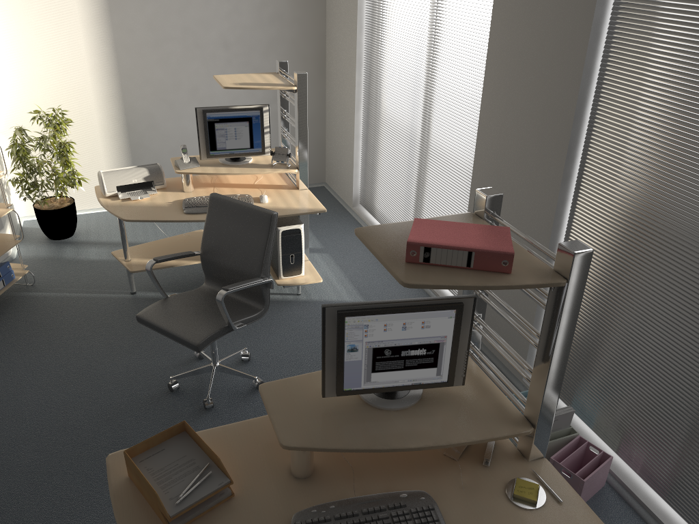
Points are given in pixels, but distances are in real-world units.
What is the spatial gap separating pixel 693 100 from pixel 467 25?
1.73 meters

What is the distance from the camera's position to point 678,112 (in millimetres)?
2426

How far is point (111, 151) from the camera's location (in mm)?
5645

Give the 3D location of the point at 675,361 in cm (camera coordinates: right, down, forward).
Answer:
(142, 44, 263)

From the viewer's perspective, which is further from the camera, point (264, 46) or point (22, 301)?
point (264, 46)

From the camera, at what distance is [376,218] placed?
18.2ft

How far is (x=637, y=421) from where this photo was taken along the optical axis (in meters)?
2.89

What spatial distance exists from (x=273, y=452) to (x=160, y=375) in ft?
5.71

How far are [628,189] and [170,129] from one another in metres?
4.33

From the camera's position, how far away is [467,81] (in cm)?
382

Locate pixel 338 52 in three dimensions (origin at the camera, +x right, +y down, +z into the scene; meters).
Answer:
(-0.10, -1.95, 5.64)

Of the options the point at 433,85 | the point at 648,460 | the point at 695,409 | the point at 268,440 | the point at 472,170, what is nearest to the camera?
the point at 268,440

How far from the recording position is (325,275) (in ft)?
15.8

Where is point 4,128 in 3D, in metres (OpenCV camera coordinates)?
(-2.99, -1.16, 5.24)

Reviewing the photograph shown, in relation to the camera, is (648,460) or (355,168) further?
(355,168)

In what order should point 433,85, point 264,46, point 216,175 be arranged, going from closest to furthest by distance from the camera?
1. point 433,85
2. point 216,175
3. point 264,46

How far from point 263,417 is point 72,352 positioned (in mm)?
2100

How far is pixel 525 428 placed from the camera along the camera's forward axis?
6.81ft

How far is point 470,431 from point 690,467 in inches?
49.8

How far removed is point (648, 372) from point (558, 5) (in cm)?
177

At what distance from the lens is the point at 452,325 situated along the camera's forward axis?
2048 millimetres

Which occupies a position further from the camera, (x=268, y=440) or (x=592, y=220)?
(x=592, y=220)

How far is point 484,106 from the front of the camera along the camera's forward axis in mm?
3562
